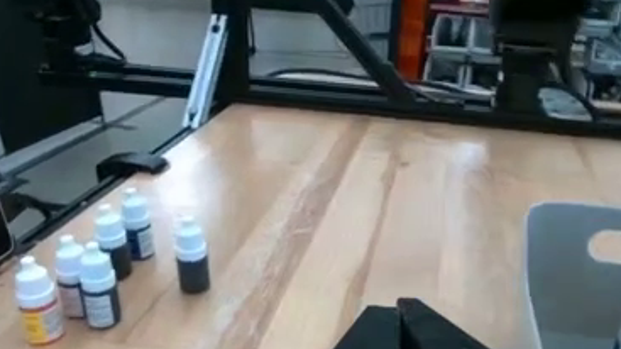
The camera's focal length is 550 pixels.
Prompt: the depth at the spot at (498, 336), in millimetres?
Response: 303 millimetres

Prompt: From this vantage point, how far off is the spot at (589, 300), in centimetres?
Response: 28.9 centimetres

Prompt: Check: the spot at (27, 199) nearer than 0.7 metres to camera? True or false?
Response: true

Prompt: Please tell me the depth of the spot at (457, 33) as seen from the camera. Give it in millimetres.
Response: 2425 millimetres

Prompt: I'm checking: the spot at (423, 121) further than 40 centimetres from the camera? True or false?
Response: true

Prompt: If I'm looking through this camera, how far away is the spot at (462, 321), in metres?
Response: 0.316 metres

